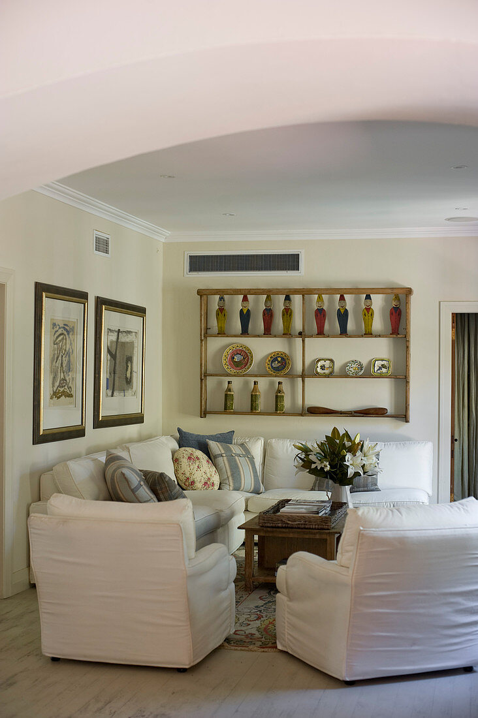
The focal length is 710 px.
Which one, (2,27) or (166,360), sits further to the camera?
(166,360)

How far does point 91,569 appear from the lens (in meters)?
3.19

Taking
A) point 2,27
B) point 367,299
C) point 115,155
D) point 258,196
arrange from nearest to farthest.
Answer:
point 2,27 → point 115,155 → point 258,196 → point 367,299

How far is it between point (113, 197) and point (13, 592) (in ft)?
9.62

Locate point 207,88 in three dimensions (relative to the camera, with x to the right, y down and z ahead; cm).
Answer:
(-8, -71, 185)

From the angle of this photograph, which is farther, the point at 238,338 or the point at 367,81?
the point at 238,338

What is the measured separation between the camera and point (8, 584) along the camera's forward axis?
4.45 metres

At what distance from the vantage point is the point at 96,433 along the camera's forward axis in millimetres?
5570

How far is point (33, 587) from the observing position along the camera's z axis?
469 cm

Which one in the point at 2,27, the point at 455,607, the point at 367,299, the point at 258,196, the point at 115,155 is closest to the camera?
the point at 2,27

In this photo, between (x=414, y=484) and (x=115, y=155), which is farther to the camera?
(x=414, y=484)

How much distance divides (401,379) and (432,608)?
378cm

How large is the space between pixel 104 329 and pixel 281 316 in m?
1.82

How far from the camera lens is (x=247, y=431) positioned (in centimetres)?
689

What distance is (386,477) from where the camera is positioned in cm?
603

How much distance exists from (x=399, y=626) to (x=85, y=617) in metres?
1.41

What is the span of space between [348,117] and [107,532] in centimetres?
203

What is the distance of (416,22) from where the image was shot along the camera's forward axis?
1607 millimetres

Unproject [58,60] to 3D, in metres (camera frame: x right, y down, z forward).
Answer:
(-0.44, -0.72, 1.71)

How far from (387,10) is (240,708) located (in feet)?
8.59

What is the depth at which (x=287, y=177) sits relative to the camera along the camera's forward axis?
4910 mm

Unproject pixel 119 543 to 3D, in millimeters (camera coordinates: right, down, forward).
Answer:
(-529, 819, 3137)

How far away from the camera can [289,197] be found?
5508 millimetres
